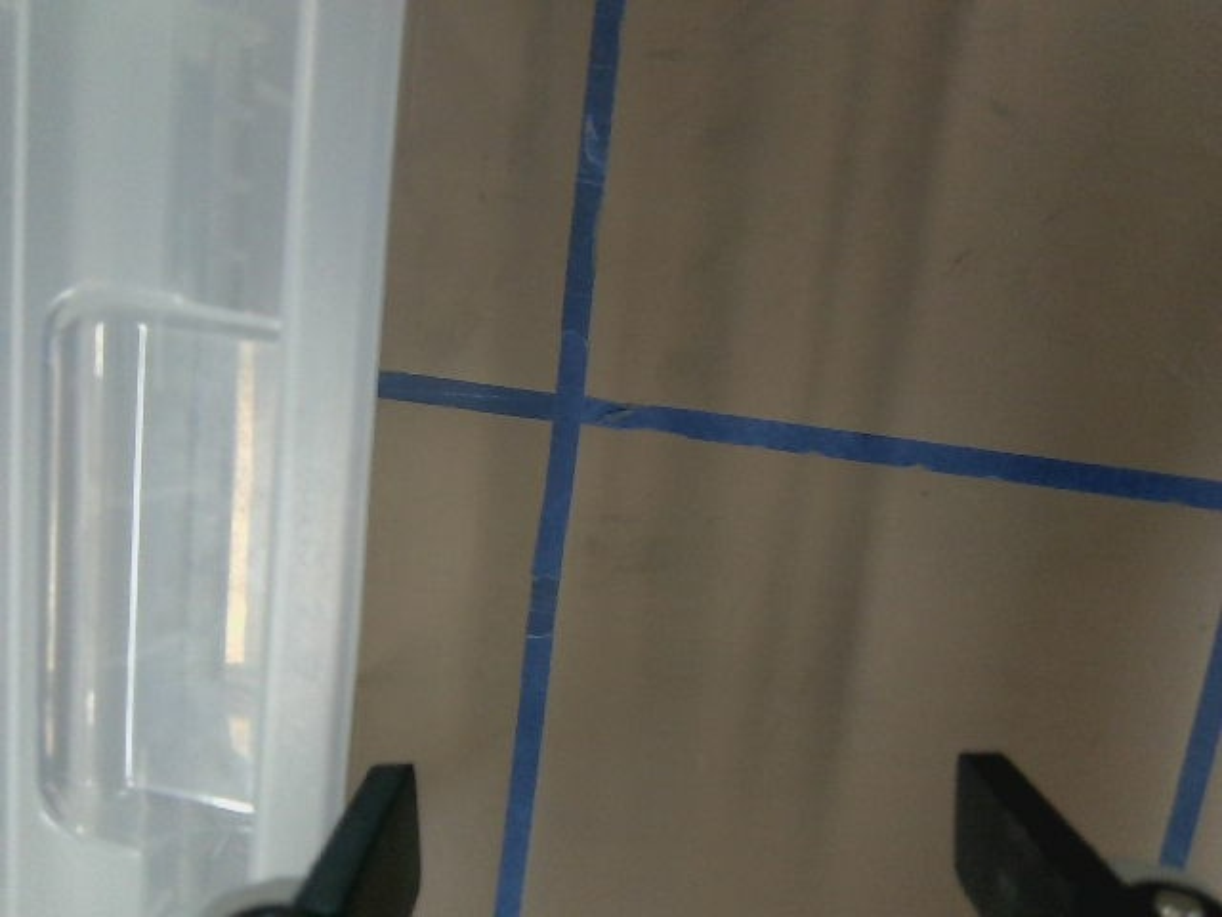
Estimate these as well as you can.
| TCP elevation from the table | 0.156 m |
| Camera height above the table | 0.306 m |
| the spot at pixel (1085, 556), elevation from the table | 0.000 m |
